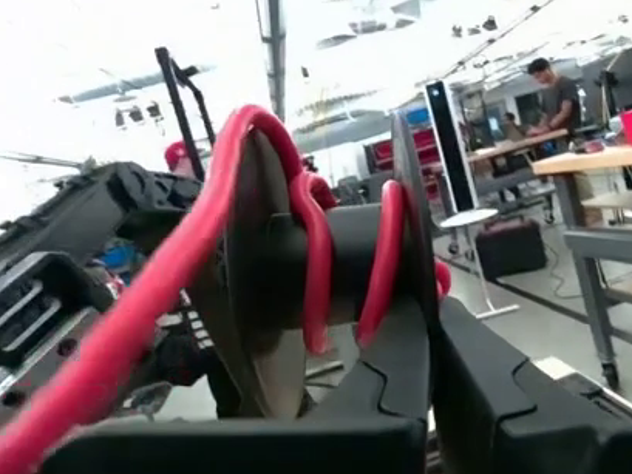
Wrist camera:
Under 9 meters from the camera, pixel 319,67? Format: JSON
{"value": true}
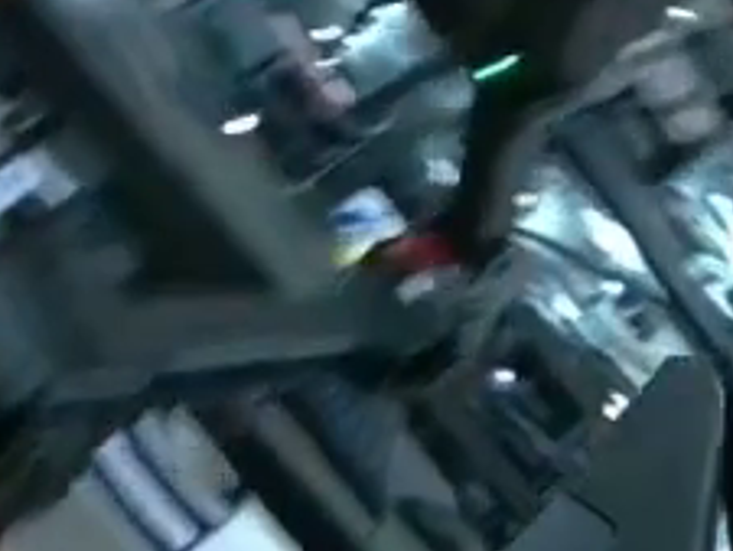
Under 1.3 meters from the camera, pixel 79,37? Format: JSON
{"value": true}
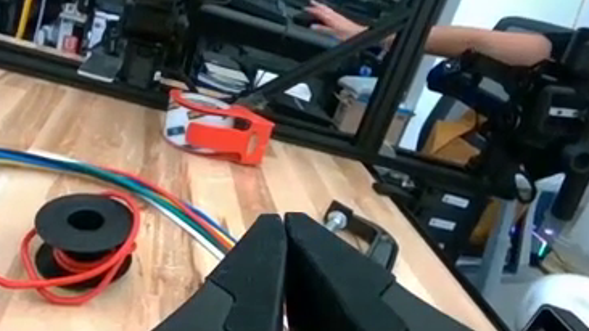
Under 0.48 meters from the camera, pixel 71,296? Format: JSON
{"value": true}
